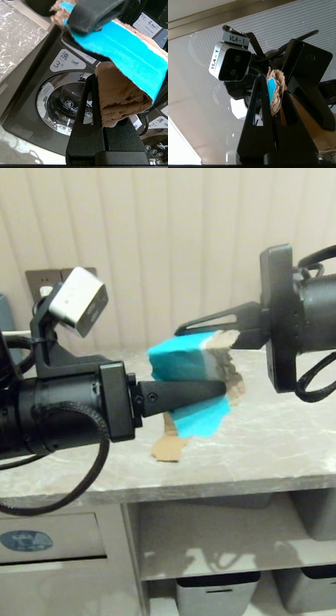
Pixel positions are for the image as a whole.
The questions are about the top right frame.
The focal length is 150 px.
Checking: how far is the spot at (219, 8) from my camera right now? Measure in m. approx. 0.564 m
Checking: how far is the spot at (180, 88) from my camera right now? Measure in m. approx. 0.738 m
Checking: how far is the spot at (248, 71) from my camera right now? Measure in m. approx. 0.225 m
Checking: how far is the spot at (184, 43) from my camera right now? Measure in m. approx. 0.635 m
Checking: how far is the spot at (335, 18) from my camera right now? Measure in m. approx. 0.648 m
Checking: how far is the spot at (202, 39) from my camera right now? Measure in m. approx. 0.633 m
